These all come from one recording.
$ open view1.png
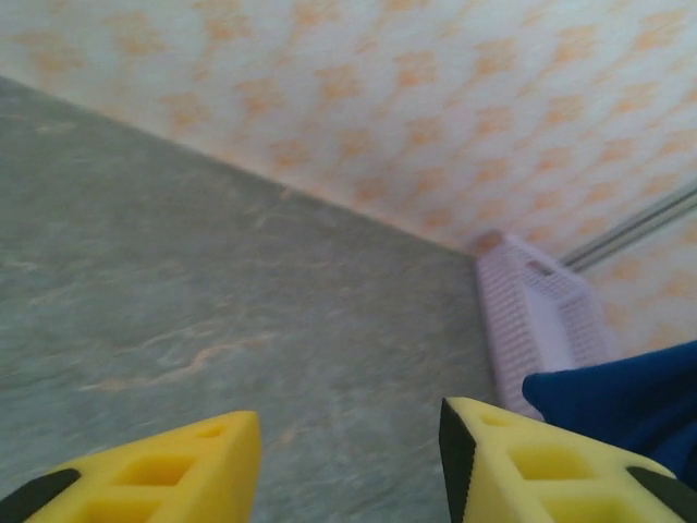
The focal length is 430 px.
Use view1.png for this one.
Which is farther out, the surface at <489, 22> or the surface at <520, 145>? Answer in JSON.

{"answer": "surface at <520, 145>"}

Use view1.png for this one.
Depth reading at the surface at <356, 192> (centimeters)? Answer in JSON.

{"answer_cm": 66.5}

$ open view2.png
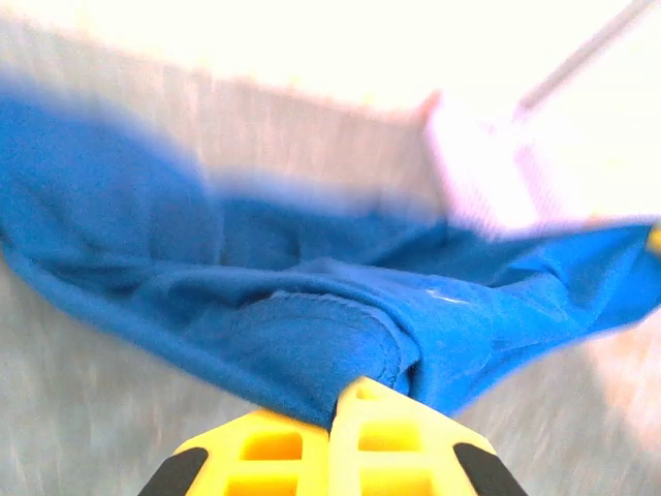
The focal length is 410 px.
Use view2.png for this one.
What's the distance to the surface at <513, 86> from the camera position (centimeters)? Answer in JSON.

{"answer_cm": 79.2}

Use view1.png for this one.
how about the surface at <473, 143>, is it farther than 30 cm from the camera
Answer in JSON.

{"answer": true}

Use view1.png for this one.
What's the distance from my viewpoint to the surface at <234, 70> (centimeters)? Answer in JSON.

{"answer_cm": 48.6}

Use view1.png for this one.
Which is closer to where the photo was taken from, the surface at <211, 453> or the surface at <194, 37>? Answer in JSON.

{"answer": "surface at <211, 453>"}

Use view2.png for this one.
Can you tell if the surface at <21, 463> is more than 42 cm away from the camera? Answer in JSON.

{"answer": false}

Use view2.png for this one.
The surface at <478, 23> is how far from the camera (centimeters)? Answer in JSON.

{"answer_cm": 63.7}

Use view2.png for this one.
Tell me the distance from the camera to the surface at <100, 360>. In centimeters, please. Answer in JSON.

{"answer_cm": 30.9}

